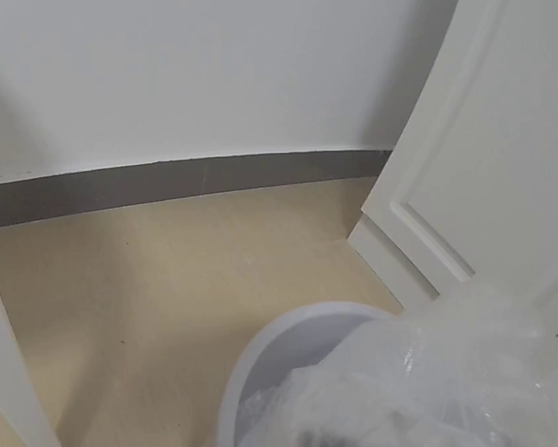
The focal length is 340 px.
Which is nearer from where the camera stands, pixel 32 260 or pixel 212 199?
pixel 32 260

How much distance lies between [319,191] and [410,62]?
397 millimetres

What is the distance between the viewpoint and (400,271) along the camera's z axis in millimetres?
689

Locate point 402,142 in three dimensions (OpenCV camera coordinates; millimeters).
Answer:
(223, -143, 638)

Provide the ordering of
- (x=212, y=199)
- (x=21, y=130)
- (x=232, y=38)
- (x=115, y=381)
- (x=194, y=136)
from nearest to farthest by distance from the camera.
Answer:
(x=115, y=381) < (x=21, y=130) < (x=232, y=38) < (x=194, y=136) < (x=212, y=199)

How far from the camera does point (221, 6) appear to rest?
1.658 ft

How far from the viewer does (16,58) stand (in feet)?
1.16

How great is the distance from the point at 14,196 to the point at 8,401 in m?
0.47

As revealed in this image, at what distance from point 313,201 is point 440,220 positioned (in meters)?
0.33

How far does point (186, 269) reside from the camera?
564mm

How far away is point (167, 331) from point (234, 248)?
22.7 centimetres

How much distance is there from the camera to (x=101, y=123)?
1.631 feet

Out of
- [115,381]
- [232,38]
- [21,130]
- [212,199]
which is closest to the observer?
[115,381]

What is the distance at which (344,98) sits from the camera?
809 mm

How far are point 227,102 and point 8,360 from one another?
58.9 centimetres

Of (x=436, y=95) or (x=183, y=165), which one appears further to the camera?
(x=183, y=165)

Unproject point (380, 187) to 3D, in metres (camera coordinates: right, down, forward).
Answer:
(0.194, -0.068, 0.687)

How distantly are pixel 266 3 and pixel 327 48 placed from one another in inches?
7.01

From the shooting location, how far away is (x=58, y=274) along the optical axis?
0.45 meters

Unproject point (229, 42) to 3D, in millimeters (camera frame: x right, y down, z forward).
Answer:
(-64, -302, 554)

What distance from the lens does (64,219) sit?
542 mm

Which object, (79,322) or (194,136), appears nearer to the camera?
(79,322)

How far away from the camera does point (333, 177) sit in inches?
38.64
